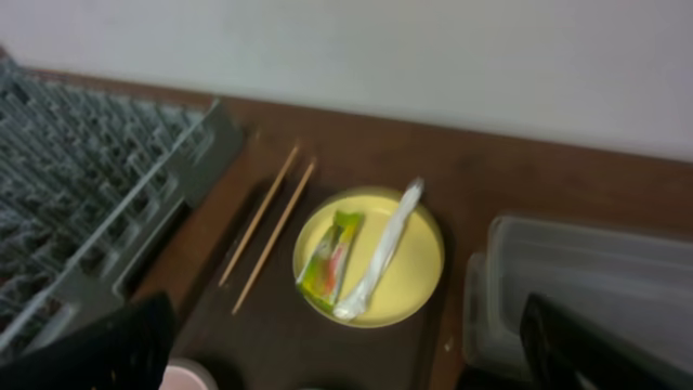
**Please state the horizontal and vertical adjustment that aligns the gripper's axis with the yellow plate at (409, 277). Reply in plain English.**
To line the gripper up with the yellow plate at (409, 277) in its own frame, it should move 8.1 cm to the right and 20.6 cm down.

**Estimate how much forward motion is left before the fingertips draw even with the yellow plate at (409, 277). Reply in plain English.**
The gripper's remaining advance to be level with the yellow plate at (409, 277) is 28.4 cm.

